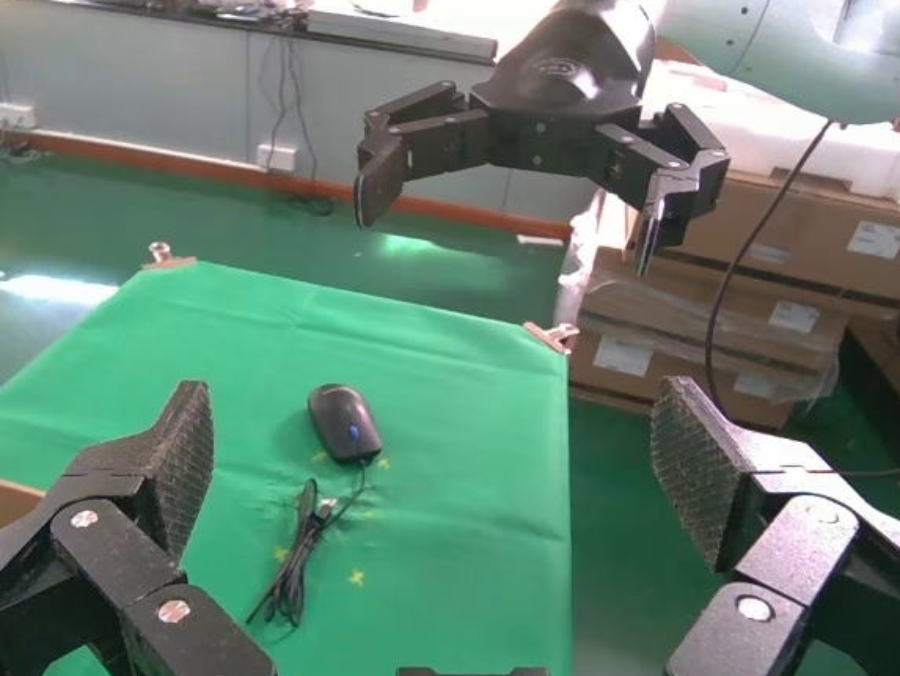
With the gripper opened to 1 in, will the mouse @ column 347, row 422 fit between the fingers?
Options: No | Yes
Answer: No
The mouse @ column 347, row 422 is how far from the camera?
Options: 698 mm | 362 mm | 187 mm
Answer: 698 mm
